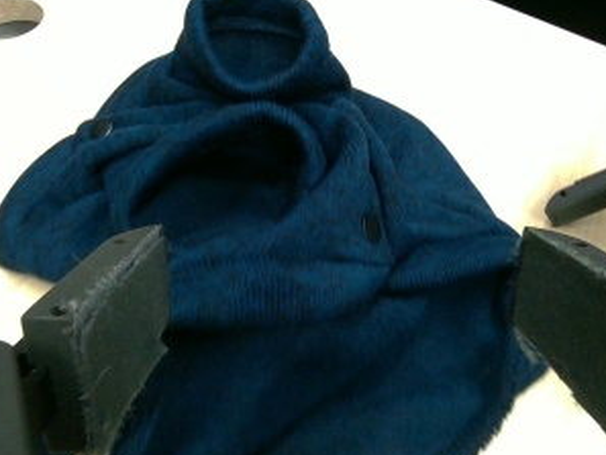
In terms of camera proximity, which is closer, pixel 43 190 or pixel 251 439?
pixel 251 439

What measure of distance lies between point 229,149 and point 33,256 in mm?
97

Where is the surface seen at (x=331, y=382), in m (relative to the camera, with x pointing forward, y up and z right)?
(0.170, -0.059, 0.011)

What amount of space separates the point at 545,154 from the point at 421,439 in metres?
0.20

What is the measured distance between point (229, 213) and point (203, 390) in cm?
7.6

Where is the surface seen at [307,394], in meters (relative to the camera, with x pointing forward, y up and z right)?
(0.168, -0.063, 0.002)

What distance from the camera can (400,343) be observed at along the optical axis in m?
0.18

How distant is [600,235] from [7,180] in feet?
1.03

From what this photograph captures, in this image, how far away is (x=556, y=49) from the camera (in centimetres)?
33.4

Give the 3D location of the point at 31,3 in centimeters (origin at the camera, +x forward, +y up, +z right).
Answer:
(30.3, 15.6, -18.8)

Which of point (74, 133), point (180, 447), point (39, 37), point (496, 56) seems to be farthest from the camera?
point (496, 56)

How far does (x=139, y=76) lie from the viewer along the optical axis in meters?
0.23

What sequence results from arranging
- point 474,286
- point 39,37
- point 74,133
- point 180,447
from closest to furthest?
point 180,447 → point 474,286 → point 74,133 → point 39,37

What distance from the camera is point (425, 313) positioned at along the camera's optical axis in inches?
7.23

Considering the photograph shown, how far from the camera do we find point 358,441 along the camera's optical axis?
0.532ft

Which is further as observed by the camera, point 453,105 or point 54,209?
point 453,105

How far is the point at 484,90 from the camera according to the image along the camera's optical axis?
0.985 ft

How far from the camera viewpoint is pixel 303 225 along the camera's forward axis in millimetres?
174

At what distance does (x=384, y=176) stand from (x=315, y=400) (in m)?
0.10

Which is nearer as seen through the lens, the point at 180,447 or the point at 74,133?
the point at 180,447

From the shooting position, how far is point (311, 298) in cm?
16.6

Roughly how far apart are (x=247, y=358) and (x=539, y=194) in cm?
19.3

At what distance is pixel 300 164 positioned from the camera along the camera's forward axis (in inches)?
7.75
